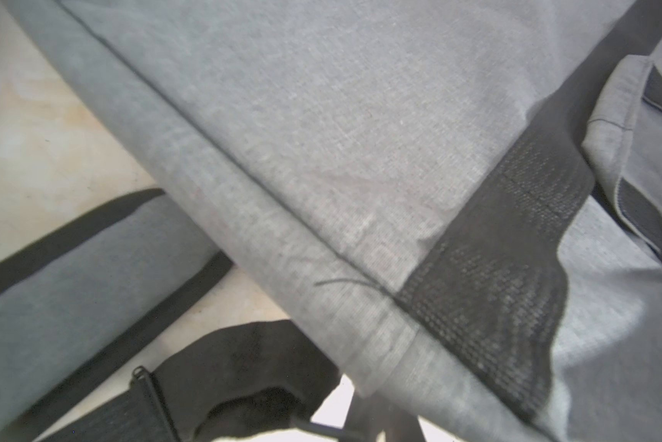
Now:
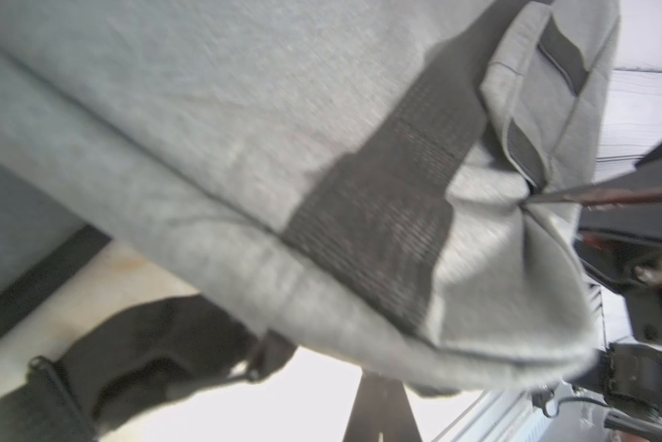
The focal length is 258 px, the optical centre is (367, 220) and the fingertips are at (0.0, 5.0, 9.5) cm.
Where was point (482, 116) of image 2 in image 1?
[588, 173]
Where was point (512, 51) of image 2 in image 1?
[615, 107]
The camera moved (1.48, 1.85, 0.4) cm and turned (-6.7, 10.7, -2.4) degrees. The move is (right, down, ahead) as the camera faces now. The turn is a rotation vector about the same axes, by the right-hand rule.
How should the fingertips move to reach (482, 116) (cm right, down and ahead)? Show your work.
Match in image 1: (588, 173)
Lens distortion: small, but non-square pixels can throw off triangulation
Estimated depth ≈ 10.6 cm
Right of the camera ≈ 4.7 cm
Down from the camera ≈ -4.0 cm
From the fingertips = (right, down, depth) − fingertips = (4.7, -4.0, 10.6) − (0.0, 5.0, 9.5) = (4.7, -9.0, 1.1) cm
Between the fingers? no
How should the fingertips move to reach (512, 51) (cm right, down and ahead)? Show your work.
Match in image 1: (615, 107)
Lens distortion: small, but non-square pixels can throw off triangulation
Estimated depth ≈ 12.1 cm
Right of the camera ≈ 6.8 cm
Down from the camera ≈ -7.4 cm
From the fingertips = (right, down, depth) − fingertips = (6.8, -7.4, 12.1) − (0.0, 5.0, 9.5) = (6.8, -12.4, 2.6) cm
Between the fingers? no
